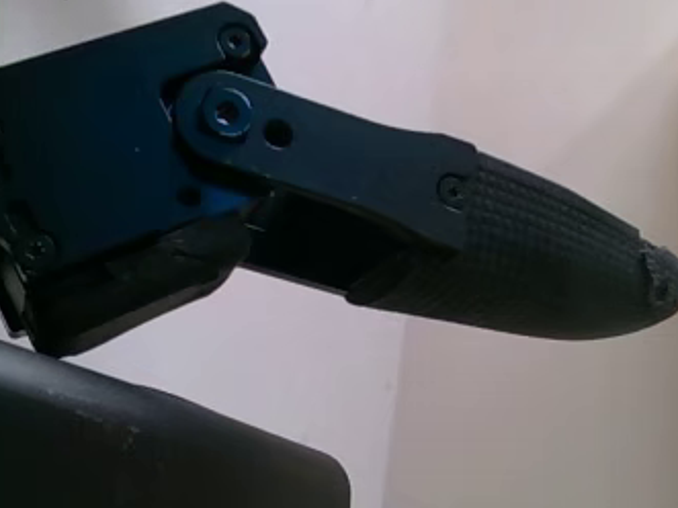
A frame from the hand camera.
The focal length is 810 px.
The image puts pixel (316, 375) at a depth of 19.9 in.
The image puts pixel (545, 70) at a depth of 39.1 in.
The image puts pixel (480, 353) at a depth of 32.2 in.
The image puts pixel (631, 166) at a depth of 36.6 in.
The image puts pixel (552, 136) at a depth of 37.5 in.
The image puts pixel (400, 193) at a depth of 3.9 in.
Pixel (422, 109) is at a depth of 29.9 in.
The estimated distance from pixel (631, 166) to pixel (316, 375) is 22.6 in.
